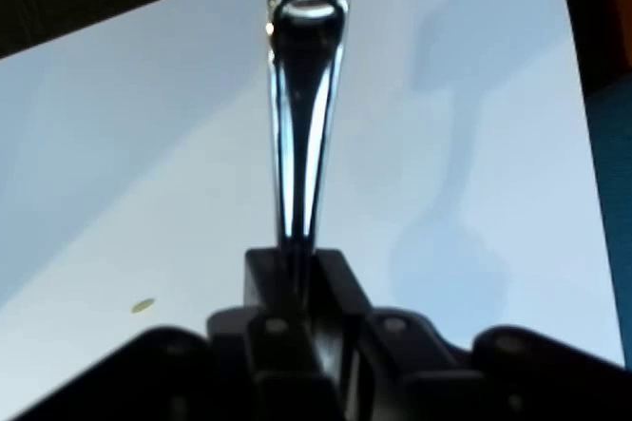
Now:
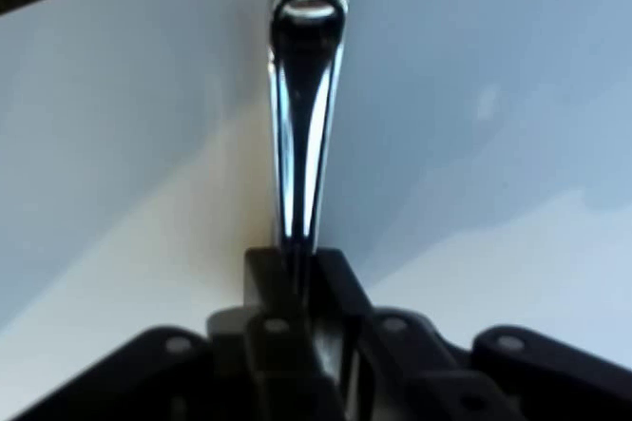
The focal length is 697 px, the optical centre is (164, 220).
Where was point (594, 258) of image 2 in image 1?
[466, 228]
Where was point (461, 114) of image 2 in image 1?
[364, 121]
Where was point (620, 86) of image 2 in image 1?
[479, 101]
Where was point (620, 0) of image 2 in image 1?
[476, 38]
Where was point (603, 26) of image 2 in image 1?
[464, 57]
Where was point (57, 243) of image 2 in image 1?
[66, 219]
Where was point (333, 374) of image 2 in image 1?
on the gripper
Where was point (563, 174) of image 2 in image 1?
[440, 165]
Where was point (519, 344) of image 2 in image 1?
on the gripper
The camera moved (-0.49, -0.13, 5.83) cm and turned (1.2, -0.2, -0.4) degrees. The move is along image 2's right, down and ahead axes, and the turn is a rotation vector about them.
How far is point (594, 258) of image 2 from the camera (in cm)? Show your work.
In image 1: (466, 228)
Lens distortion: small
With the camera's turn undone = (466, 228) rotated by (-1.2, 0.2, 0.4) degrees = (469, 245)
Shift in x = 469 − 594 = -125 px
Pixels from centre = 469 − 164 = 305 px
Depth = (focal length × move right − pixels from centre × move ahead) ÷ shift = (697 × (-0.49) − 305 × 5.83) ÷ (-125) = (-341.53 − 1778.15) ÷ (-125) = -2119.68 ÷ (-125) = 17.0 cm
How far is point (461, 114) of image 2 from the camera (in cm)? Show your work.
In image 1: (364, 121)
Lens distortion: small
With the camera's turn undone = (364, 121) rotated by (-1.2, 0.2, 0.4) degrees = (367, 137)
Shift in x = 367 − 461 = -94 px
Pixels from centre = 367 − 164 = 203 px
Depth = (focal length × move right − pixels from centre × move ahead) ÷ shift = (697 × (-0.49) − 203 × 5.83) ÷ (-94) = (-341.53 − 1183.49) ÷ (-94) = -1525.02 ÷ (-94) = 16.2 cm
